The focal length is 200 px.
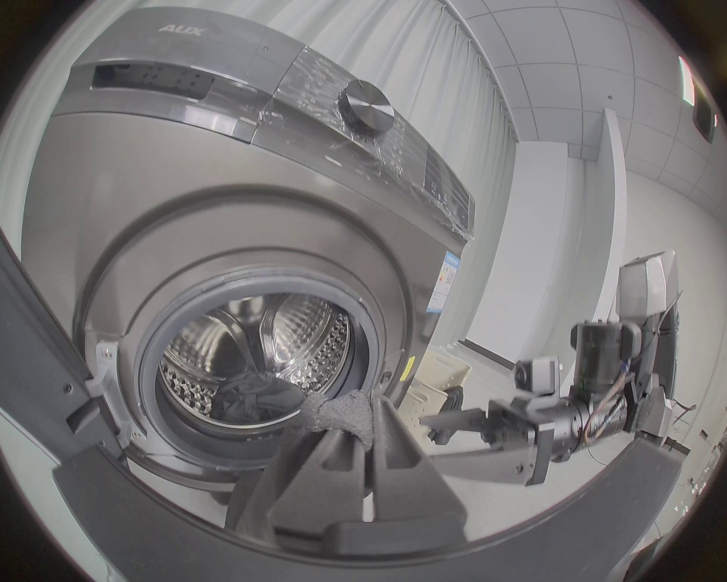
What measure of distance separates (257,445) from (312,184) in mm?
402

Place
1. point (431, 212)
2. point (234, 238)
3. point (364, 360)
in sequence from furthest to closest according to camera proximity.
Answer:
point (364, 360) → point (431, 212) → point (234, 238)

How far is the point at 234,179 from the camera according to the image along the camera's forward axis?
0.12 meters

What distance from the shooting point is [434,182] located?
0.24 meters

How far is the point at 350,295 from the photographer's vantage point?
0.754ft

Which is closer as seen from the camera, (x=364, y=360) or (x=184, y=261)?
(x=184, y=261)

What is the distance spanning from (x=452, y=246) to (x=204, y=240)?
1.134ft

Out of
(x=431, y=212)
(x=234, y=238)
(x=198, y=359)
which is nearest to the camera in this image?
(x=234, y=238)

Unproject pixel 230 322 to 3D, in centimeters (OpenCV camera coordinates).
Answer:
(-31.3, 7.5, 40.9)

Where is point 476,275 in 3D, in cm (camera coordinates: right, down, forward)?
(117.6, -15.4, 185.9)

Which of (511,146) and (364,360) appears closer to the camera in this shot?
(364,360)

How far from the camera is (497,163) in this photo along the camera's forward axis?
1.55 m

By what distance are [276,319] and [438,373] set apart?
79.7 centimetres

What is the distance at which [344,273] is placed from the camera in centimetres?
22.2

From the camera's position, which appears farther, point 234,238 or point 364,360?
point 364,360

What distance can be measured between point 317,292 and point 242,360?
0.42 metres

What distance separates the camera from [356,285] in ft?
0.78

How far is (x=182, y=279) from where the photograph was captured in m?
0.12

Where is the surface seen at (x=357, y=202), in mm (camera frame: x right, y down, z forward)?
(-6, -88, 187)

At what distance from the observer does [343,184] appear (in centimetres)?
17.1

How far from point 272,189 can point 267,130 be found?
0.05 m

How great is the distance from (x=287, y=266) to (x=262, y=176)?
82 millimetres

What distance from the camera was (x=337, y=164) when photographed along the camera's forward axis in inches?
6.27
